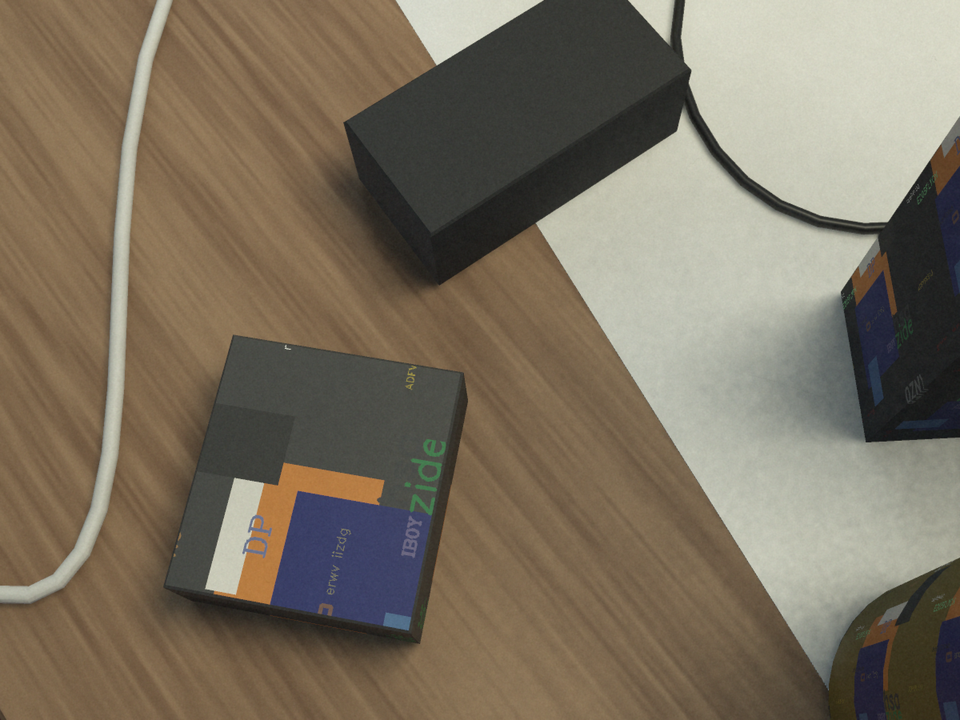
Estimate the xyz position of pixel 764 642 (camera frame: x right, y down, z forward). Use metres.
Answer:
(0.087, 0.086, 0.340)

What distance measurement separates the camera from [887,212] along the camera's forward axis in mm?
386

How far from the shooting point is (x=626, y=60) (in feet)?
1.20

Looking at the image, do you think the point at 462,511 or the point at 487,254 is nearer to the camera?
the point at 462,511

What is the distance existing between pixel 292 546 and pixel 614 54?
0.616 feet

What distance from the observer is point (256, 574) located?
32.2 cm

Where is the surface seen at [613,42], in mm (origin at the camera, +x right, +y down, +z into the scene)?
(44, -105, 368)

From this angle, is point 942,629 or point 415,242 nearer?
point 942,629

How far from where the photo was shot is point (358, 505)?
328 millimetres

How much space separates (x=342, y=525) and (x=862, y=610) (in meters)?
0.16

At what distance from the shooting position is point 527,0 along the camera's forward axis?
421 millimetres

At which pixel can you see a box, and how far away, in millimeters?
(517,126), 358 millimeters

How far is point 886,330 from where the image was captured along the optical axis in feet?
1.09

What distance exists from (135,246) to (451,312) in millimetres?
115

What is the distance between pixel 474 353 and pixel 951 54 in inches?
8.17

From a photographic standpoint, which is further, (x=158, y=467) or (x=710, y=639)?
(x=158, y=467)

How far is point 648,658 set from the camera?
34.0 cm

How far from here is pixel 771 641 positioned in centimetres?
34.0
